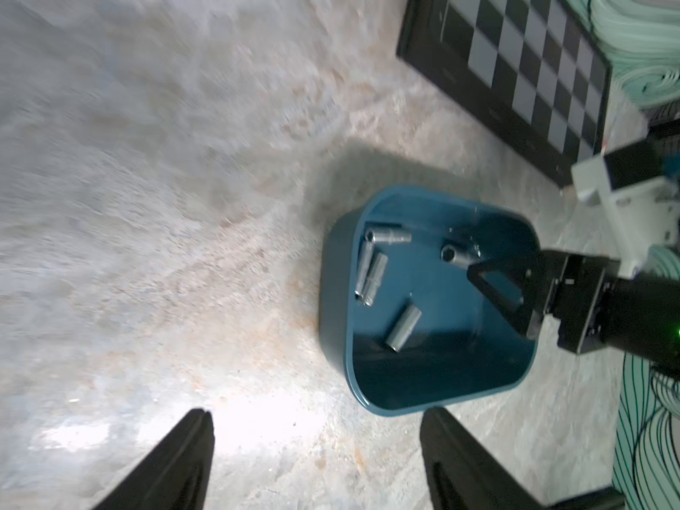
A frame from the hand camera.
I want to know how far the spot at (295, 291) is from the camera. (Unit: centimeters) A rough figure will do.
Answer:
~24cm.
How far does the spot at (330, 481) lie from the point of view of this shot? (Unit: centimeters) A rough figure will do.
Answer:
~26cm.
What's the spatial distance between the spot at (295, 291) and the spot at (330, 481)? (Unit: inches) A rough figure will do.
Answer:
~7in.
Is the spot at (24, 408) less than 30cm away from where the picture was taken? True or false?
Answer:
True.
